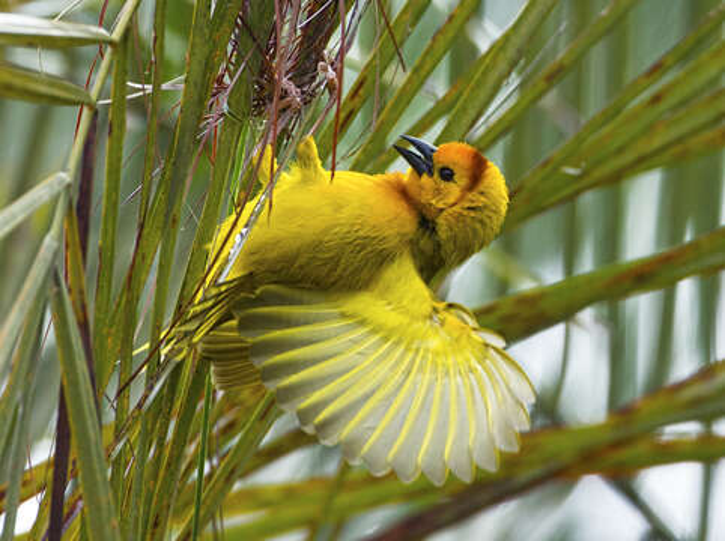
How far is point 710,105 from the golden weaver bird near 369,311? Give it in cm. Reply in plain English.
~10 cm
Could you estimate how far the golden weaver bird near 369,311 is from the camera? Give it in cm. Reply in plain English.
Estimated at 36 cm.
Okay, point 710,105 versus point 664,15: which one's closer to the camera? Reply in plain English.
Point 710,105 is closer to the camera.
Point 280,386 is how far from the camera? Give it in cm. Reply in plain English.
Roughly 32 cm from the viewpoint.
